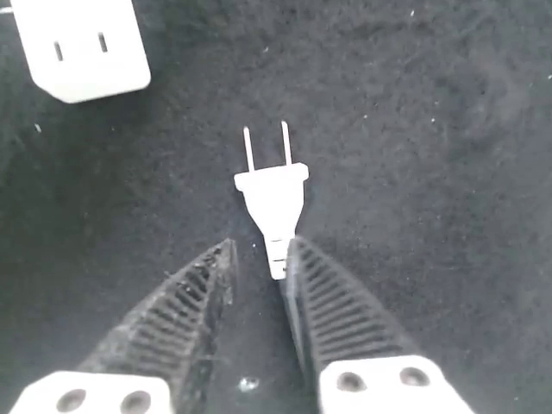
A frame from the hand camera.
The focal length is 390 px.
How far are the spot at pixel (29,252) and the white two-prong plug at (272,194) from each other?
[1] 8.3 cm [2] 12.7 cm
1
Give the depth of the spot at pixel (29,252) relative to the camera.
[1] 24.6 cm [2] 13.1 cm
2
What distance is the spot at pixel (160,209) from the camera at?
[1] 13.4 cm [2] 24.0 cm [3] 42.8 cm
1
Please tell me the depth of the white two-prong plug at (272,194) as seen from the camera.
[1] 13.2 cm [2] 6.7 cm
1
